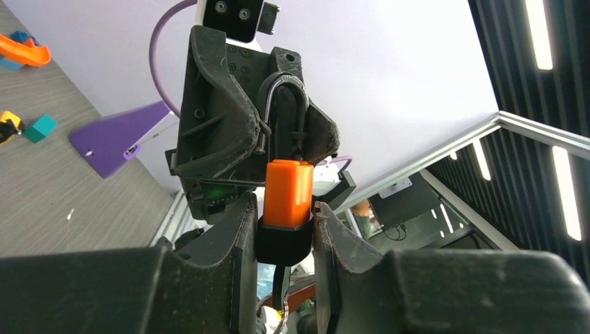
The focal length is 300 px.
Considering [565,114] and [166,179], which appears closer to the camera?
[166,179]

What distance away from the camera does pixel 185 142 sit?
6.97 inches

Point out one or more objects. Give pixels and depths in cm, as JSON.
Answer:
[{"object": "key", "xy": [282, 284], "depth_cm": 13.4}]

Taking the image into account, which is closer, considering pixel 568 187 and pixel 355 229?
pixel 355 229

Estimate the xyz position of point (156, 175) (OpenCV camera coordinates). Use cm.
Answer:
(-38.1, 2.0, 82.3)

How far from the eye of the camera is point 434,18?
763 millimetres

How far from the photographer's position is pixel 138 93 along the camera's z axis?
75.8 centimetres

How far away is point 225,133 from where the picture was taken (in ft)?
0.504

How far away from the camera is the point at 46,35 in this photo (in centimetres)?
68.2

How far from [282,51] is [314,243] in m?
0.161

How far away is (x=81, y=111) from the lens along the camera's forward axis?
0.664 meters

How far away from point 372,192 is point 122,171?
68.4 cm

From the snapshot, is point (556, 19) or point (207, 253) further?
point (556, 19)

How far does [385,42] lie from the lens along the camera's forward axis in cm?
77.3

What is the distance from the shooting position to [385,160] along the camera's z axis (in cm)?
90.7

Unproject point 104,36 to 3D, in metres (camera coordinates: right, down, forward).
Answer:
(-0.449, -0.309, 0.701)

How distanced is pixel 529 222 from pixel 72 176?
4482mm

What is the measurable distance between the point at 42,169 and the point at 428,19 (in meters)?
0.899
